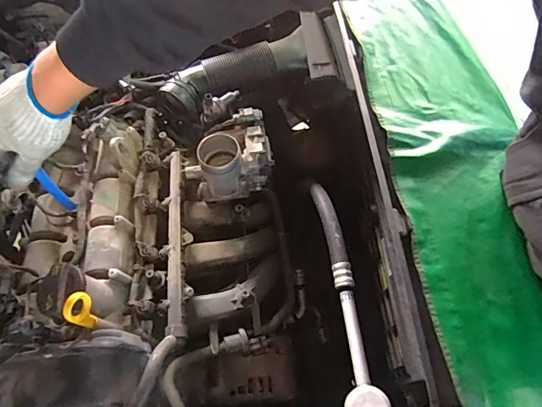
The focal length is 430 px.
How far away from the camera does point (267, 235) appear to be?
69.6 centimetres

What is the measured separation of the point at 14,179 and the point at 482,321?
1.967 feet

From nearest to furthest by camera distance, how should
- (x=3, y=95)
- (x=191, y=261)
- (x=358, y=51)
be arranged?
(x=3, y=95)
(x=191, y=261)
(x=358, y=51)

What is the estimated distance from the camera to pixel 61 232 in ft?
2.096

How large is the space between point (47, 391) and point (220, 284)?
0.904ft

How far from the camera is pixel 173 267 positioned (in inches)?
23.45

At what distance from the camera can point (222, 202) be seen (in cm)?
68.9

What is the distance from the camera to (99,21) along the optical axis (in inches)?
15.75

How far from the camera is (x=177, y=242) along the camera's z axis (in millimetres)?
611

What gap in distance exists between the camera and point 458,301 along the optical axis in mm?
531

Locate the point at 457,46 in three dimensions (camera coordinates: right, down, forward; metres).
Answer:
(0.319, -0.271, 0.756)

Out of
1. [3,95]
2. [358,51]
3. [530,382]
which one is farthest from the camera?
[358,51]

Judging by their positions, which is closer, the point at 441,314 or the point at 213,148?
the point at 441,314

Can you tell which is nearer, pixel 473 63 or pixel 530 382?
pixel 530 382

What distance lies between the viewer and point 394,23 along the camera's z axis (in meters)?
0.762

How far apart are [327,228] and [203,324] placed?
23.2 centimetres

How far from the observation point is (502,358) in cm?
52.0

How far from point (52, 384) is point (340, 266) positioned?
396 mm

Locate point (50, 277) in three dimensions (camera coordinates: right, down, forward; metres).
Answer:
(-0.264, 0.089, 0.495)

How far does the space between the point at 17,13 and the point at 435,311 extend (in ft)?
3.223

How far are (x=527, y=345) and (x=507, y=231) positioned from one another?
0.145 meters

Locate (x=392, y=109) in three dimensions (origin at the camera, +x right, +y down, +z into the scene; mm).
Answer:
(183, -144, 662)

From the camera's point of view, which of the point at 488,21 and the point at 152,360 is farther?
the point at 488,21
